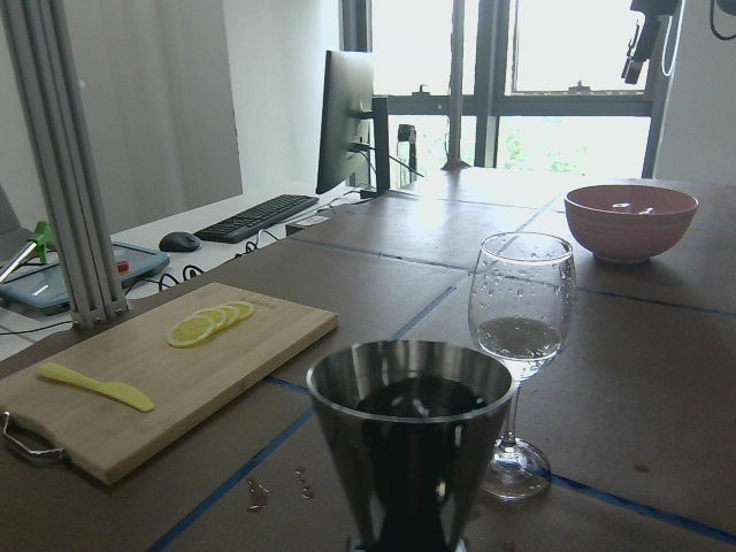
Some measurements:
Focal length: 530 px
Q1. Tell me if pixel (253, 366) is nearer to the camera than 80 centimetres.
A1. Yes.

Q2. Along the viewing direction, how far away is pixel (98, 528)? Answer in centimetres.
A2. 39.6 centimetres.

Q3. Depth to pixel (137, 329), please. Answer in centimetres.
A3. 61.3 centimetres.

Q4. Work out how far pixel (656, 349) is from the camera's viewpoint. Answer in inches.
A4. 22.2 inches.

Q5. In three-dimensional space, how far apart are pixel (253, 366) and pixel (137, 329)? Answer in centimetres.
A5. 16.3 centimetres.

